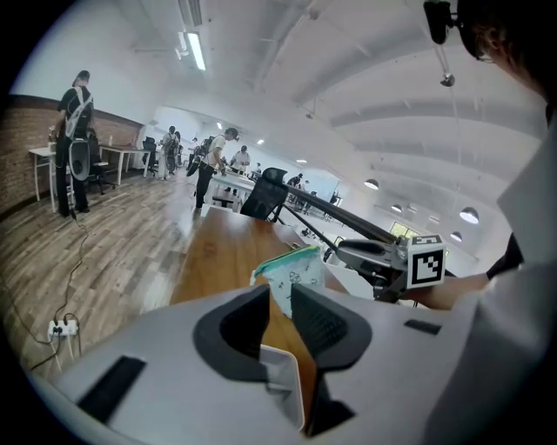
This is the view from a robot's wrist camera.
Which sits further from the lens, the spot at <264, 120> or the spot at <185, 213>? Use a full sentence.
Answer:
Given the spot at <185, 213> and the spot at <264, 120>, the farther one from the lens is the spot at <264, 120>.
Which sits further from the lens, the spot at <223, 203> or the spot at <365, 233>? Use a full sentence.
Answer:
Given the spot at <365, 233> and the spot at <223, 203>, the farther one from the lens is the spot at <223, 203>.
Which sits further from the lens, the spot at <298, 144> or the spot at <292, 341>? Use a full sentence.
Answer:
Given the spot at <292, 341> and the spot at <298, 144>, the farther one from the lens is the spot at <298, 144>.
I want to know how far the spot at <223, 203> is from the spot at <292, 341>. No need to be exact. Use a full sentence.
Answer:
A straight line from the spot at <223, 203> to the spot at <292, 341> would be 5 ft long.
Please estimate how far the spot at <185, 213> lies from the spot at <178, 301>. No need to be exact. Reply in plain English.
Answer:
Straight-line distance, the spot at <185, 213> to the spot at <178, 301>: 8 ft.
